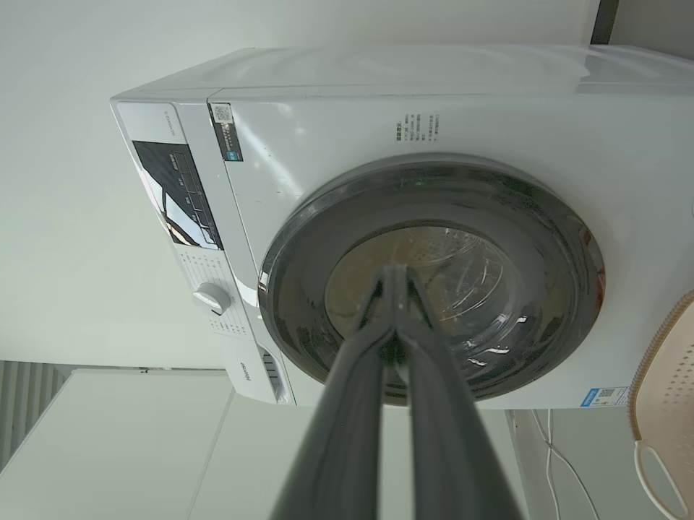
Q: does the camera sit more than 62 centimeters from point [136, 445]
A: Yes.
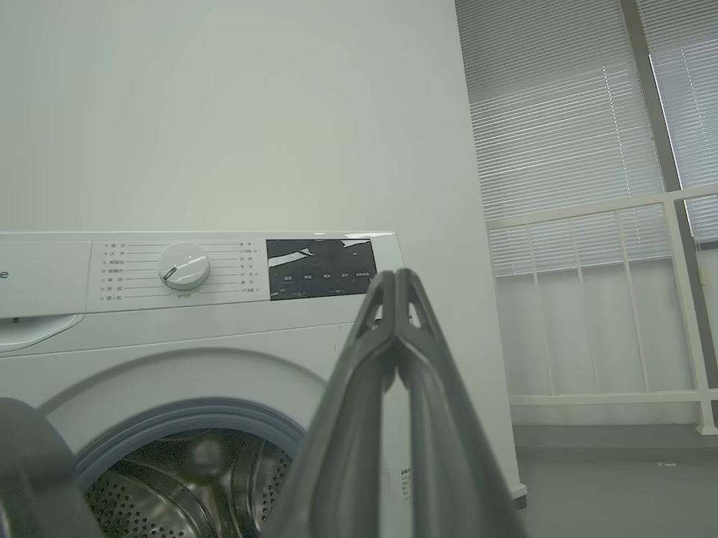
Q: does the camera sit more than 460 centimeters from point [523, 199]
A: No.
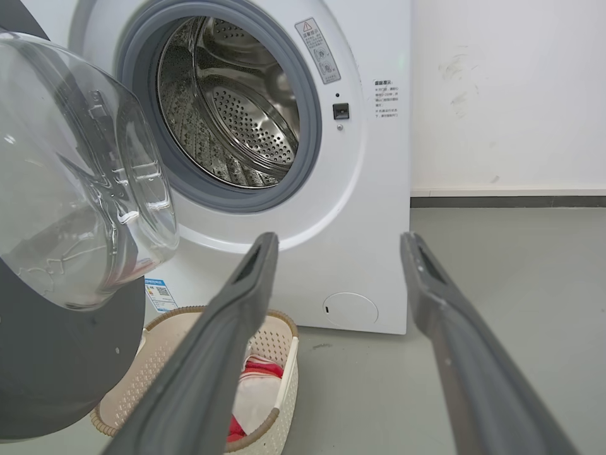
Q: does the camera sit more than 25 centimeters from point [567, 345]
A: Yes.
